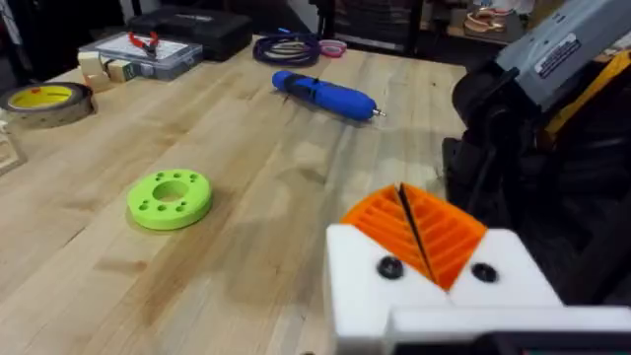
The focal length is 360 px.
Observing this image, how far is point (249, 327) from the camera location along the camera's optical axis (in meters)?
0.301

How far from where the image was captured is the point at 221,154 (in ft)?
1.640

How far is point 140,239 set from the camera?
1.206 feet

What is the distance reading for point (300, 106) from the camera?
0.635 meters

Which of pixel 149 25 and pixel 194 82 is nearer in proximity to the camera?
pixel 194 82

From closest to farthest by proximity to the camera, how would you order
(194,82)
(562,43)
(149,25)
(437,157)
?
(562,43), (437,157), (194,82), (149,25)

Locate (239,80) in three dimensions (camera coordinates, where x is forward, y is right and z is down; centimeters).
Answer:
(70.5, -14.5, -19.7)

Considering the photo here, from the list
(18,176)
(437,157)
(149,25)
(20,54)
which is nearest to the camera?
(18,176)

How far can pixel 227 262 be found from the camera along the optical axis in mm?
353

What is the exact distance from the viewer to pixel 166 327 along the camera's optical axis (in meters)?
0.295

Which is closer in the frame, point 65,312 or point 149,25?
point 65,312

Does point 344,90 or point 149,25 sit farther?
point 149,25

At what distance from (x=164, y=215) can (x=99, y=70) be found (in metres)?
0.382

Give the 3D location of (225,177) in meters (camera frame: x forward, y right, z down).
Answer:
(0.460, -0.112, -0.005)

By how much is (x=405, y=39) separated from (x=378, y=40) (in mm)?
125

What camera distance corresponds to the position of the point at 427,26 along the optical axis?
1674 mm

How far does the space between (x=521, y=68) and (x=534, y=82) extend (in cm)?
2.0

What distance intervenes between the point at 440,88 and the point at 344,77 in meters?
0.201

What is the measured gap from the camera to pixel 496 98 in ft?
1.239

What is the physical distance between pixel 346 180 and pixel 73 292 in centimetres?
31.6

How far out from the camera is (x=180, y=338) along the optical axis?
29.0 cm

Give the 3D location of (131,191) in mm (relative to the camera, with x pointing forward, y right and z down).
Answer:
(397, -200, 12)

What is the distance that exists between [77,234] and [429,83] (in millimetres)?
684
